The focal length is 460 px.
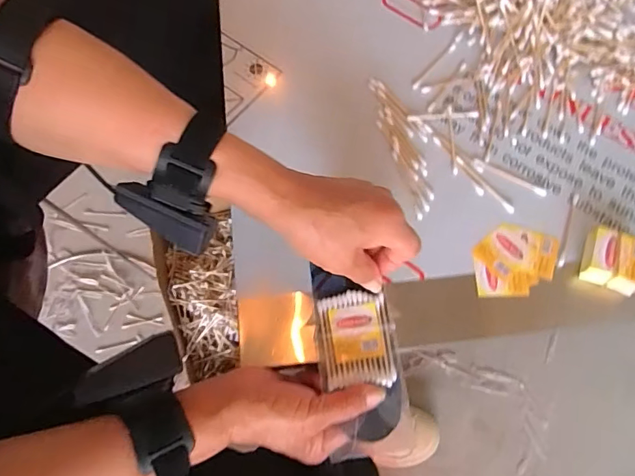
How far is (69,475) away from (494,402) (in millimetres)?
696

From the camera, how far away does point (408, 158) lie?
0.43 m

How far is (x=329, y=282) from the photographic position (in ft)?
1.28

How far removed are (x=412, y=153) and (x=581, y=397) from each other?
0.64m

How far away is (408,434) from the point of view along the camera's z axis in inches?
28.36

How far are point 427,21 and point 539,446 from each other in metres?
0.69

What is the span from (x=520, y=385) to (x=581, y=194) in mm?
488

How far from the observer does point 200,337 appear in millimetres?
769

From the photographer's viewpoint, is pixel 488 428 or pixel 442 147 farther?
pixel 488 428

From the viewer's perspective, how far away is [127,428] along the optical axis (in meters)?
0.30

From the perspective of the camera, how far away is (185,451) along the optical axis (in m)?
0.30

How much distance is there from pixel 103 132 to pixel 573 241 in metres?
0.38

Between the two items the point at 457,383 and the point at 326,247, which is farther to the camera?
the point at 457,383

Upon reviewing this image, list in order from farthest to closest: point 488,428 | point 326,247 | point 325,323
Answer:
point 488,428, point 325,323, point 326,247

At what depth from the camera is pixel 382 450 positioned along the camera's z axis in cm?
71.8

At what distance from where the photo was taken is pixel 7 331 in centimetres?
36.7

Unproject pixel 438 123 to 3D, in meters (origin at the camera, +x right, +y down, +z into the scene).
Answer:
(0.117, -0.110, 0.439)

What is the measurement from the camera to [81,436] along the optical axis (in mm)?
291

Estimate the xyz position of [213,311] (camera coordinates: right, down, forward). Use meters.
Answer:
(-0.171, 0.122, 0.759)

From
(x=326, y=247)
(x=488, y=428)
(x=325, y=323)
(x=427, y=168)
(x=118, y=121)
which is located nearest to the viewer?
(x=118, y=121)

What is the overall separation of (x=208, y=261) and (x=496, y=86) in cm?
54.6

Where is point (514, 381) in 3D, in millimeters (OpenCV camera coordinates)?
(345, 251, 791)

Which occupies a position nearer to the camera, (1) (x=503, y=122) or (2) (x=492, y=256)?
(2) (x=492, y=256)
